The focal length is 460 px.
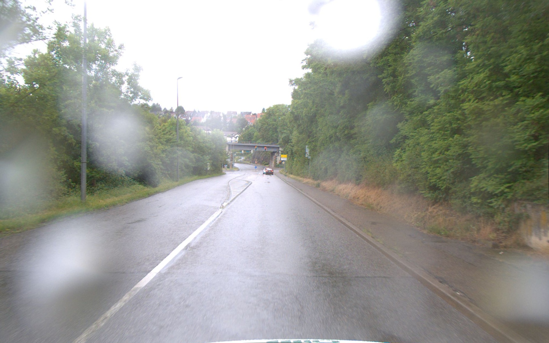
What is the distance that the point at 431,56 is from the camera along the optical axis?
15081 millimetres

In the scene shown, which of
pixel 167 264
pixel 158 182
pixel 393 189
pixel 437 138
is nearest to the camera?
pixel 167 264

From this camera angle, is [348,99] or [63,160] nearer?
[63,160]

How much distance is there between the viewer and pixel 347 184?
29542 millimetres

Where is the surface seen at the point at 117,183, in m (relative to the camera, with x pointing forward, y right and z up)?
(29.98, -10.51, -0.88)

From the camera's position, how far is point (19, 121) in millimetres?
15853

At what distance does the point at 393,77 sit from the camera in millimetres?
18762

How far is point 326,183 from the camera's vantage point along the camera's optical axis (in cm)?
3695

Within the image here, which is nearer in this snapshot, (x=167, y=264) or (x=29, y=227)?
(x=167, y=264)

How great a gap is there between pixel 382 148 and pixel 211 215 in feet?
38.1

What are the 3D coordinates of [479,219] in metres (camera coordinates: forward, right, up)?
(11.19, 4.85, -1.16)

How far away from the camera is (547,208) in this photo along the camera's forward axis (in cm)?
853

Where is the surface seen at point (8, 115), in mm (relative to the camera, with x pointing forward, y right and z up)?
(12884, -7548, 1416)

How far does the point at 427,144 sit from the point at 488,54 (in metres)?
3.50

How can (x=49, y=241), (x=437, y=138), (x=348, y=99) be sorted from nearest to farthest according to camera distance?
(x=49, y=241), (x=437, y=138), (x=348, y=99)

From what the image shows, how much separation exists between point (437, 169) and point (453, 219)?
1466 millimetres

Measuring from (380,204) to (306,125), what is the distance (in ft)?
105

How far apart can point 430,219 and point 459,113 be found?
2873mm

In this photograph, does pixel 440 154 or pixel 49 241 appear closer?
pixel 49 241

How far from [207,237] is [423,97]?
11578 millimetres

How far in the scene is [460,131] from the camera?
41.1 feet

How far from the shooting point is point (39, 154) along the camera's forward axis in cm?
1908

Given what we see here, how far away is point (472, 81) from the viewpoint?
1106 cm
